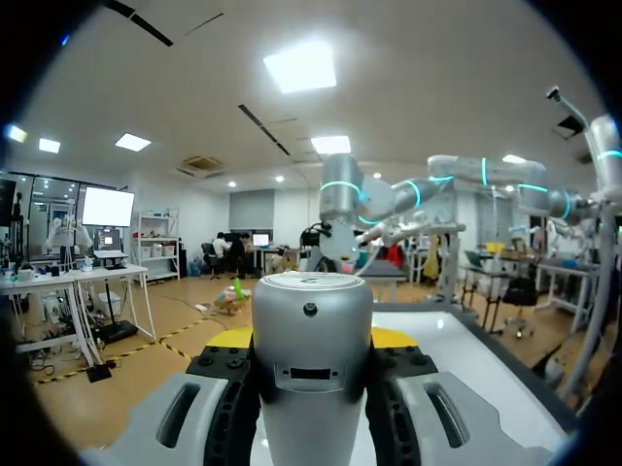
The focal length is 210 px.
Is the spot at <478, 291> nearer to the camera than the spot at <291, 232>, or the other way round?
The spot at <478, 291>
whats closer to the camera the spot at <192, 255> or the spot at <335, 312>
The spot at <335, 312>
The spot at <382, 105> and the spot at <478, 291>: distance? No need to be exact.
3.5 m
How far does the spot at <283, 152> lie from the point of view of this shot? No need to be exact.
3.5 m
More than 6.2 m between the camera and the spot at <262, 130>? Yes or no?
No
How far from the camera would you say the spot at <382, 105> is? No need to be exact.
2.0 m
